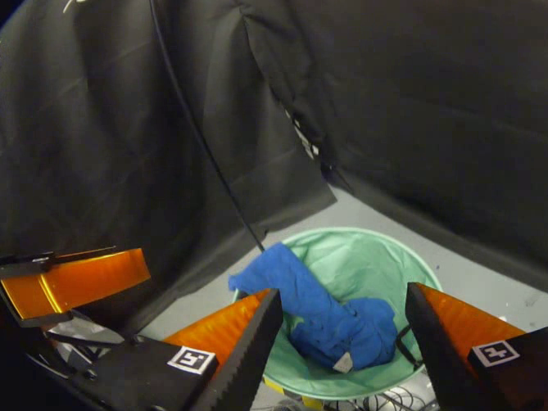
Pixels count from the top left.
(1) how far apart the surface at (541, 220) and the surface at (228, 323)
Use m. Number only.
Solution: 0.789
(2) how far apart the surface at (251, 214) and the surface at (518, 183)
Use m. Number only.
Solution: 0.934
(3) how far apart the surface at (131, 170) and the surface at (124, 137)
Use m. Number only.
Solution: 0.132
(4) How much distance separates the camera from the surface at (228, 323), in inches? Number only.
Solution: 4.6
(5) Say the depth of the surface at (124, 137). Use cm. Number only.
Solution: 75.6
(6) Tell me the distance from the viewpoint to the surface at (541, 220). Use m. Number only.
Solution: 0.426
